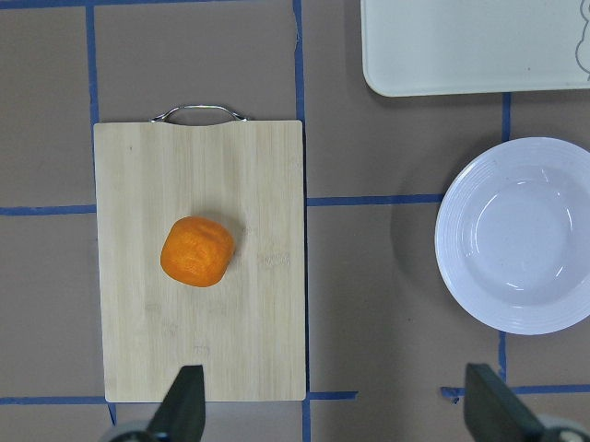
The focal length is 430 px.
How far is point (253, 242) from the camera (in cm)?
50.2
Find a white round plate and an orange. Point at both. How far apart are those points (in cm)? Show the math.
White round plate: pixel (513, 234), depth ≈ 50.3 cm
Orange: pixel (199, 246), depth ≈ 43.5 cm
Gap across the image ≈ 35.3 cm
Depth gap = 50.3 - 43.5 = 6.8 cm
Straight-line distance = sqrt(gap across the image^2 + depth gap^2) = sqrt(35.3^2 + 6.8^2) = 35.9 cm
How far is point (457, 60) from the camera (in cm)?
49.0
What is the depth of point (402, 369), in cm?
52.1
